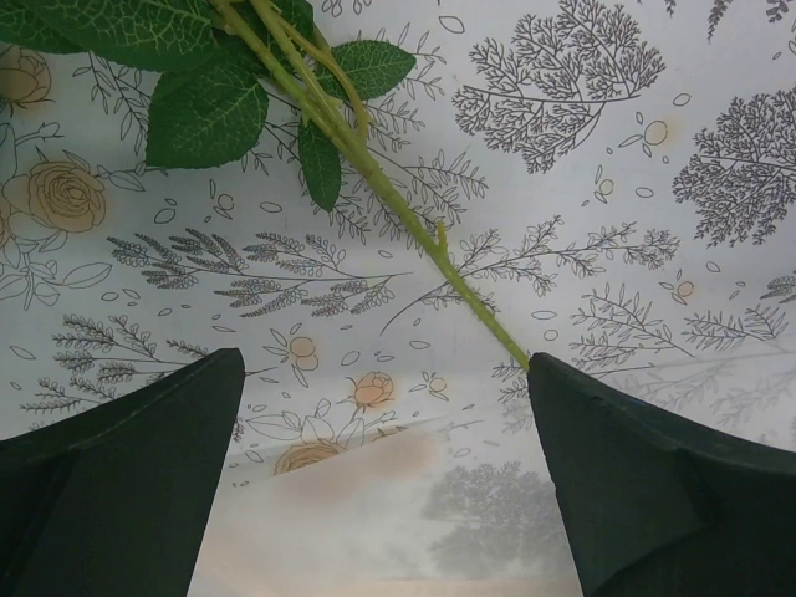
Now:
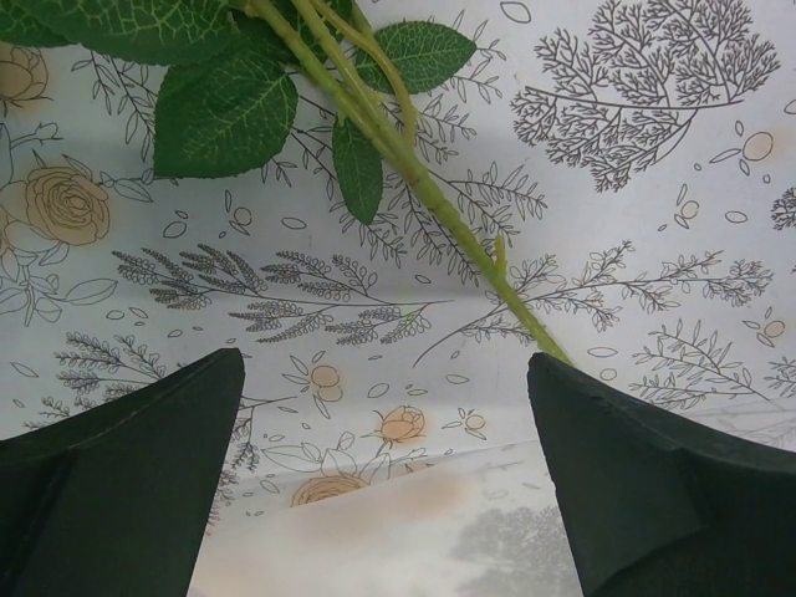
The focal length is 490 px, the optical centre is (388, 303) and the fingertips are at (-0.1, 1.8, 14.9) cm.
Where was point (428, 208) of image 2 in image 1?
[381, 197]
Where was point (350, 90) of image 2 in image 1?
[312, 96]
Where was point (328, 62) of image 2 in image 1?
[294, 73]
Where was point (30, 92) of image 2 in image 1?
[34, 95]
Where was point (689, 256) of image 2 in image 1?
[610, 227]
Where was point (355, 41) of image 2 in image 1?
[315, 57]
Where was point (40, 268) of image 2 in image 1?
[40, 254]
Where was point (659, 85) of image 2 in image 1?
[572, 83]
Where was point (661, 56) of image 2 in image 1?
[571, 59]
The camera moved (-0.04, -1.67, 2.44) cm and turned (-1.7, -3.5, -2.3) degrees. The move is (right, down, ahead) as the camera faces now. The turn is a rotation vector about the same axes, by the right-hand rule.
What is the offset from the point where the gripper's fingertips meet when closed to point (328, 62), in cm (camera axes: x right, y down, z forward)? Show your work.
In image 1: (294, 73)
Lens distortion: small
Corrected for the turn = (294, 73) rotated by (1.7, 3.5, 2.3) degrees = (333, 54)
Parallax in y = 54 - 62 = -8 px, too small to triangulate
Depth by eye: about 13.2 cm
Right of the camera = (x - centre x) * depth / focal length = (328 - 388) * 13.2 / 490 = -1.6 cm
Down from the camera = (y - centre y) * depth / focal length = (62 - 303) * 13.2 / 490 = -6.5 cm
From the fingertips = (right, down, depth) - fingertips = (-1.6, -6.5, 13.2) - (-0.1, 1.8, 14.9) = (-1.5, -8.3, -1.7) cm
Between the fingers? no
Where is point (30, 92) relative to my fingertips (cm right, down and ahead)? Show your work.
In image 1: (34, 95)
Lens distortion: small
Corrected for the turn = (34, 95) rotated by (1.7, 3.5, 2.3) degrees = (82, 73)
Parallax in x = 82 - 30 = 52 px
Pixels from centre = 82 - 388 = -306 px
Depth = (focal length * move right - pixels from centre * move ahead) / parallax = (490 * (-0.04) - (-306) * 2.44) / 52 = (-19.6 - (-746.64)) / 52 = 727.04 / 52 = 14.0 cm
Right of the camera: about -10.4 cm
Down from the camera: about -6.1 cm
From the fingertips = (right, down, depth) - fingertips = (-10.4, -6.1, 14.0) - (-0.1, 1.8, 14.9) = (-10.3, -7.9, -0.9) cm
Between the fingers? no
